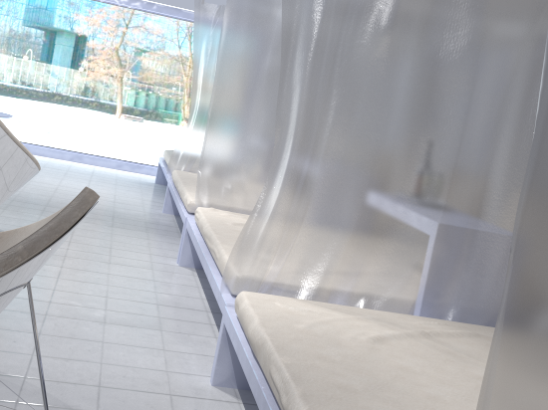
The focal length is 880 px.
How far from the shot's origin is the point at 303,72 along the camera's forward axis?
3309 mm

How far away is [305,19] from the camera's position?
3312 mm

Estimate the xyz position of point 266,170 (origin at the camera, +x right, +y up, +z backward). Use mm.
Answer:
(-46, 218, -5594)

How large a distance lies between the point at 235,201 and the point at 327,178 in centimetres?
223

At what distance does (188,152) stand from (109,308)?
3.60 metres

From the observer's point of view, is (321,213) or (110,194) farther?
(110,194)

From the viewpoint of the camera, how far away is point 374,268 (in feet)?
11.6

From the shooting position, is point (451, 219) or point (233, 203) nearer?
point (451, 219)

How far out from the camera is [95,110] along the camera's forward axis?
12.0 meters

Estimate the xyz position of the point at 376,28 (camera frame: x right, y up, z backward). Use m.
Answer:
(0.39, 0.67, -3.33)

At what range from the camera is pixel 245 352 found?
2.83 m

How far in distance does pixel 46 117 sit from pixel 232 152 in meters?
6.98

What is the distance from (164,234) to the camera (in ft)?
21.7

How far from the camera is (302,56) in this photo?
3.32m

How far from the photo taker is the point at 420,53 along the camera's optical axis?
3421 millimetres

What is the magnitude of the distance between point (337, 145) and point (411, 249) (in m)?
0.51

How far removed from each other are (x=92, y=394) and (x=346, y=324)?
2.94 feet

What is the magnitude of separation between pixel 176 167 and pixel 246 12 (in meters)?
2.56

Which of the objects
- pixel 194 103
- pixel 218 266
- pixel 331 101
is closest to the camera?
pixel 331 101

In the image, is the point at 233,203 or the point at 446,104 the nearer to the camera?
the point at 446,104

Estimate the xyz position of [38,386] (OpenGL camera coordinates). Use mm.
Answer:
(-790, -611, -3056)

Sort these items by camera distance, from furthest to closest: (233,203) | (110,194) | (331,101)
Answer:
(110,194), (233,203), (331,101)

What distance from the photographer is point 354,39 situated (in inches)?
132
